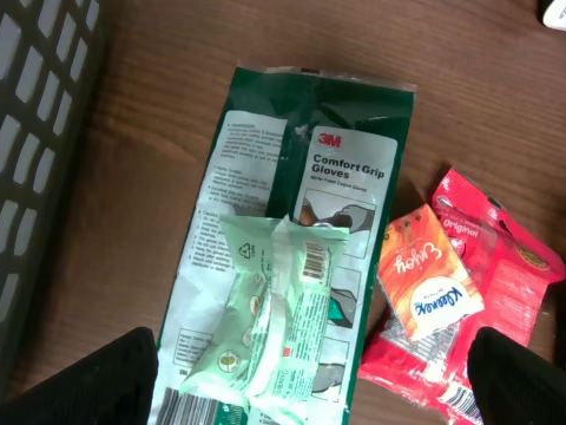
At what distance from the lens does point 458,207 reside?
0.894ft

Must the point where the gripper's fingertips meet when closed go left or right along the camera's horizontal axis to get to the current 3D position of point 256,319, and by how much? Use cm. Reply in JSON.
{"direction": "left", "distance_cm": 2.1}

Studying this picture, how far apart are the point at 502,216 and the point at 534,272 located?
0.161 feet

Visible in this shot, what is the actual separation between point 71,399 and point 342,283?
205mm

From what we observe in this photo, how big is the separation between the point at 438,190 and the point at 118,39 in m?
0.272

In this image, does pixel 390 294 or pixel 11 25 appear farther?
pixel 390 294

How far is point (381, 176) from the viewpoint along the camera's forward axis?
0.263 m

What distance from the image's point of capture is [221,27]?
314 mm

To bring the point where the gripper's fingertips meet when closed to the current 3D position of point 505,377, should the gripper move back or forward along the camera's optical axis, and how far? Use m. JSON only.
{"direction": "back", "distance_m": 0.019}

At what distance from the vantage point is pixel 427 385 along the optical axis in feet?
0.802

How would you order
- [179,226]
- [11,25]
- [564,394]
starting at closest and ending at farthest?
1. [564,394]
2. [11,25]
3. [179,226]

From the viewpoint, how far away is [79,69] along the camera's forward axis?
0.846 ft

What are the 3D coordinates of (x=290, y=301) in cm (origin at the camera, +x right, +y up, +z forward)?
(0.5, -5.2, 22.6)

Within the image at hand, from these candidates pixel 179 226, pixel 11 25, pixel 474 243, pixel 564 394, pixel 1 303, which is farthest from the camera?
pixel 179 226

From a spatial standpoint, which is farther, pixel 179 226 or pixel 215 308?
pixel 179 226

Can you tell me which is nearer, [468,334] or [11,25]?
[11,25]

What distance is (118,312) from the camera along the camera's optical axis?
0.876 feet

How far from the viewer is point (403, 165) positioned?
301 millimetres

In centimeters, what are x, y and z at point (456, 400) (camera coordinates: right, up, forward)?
(11.5, -12.4, 24.3)

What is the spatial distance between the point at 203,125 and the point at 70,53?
0.094 meters

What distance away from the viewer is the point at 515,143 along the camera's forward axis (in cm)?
31.2

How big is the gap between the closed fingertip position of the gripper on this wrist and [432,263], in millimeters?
164

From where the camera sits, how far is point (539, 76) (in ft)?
1.074

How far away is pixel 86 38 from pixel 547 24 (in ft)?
1.253

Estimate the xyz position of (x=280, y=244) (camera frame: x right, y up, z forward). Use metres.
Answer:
(-0.001, -0.020, 0.232)

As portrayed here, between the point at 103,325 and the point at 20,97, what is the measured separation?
14.9 centimetres

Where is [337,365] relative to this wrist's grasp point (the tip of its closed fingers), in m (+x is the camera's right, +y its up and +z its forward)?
(0.030, -0.065, 0.151)
